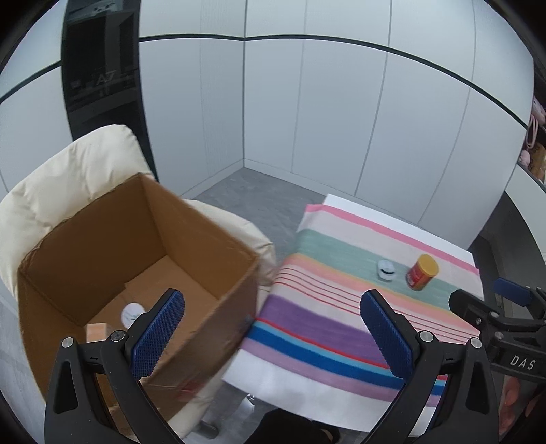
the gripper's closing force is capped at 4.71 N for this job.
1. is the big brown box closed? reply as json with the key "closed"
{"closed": "no"}
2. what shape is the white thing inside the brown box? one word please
round
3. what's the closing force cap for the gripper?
the closing force is capped at 4.71 N.
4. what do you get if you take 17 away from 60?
60 minus 17 is 43.
5. How far does the spot at (386, 268) lie from the point of view of this shot in millimeters? No need to be exact.
About 389 mm.
6. Range to the white table at (391, 221) in millimeters? No need to be exact.
About 530 mm.
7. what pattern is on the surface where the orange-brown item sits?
multicoloured stripes
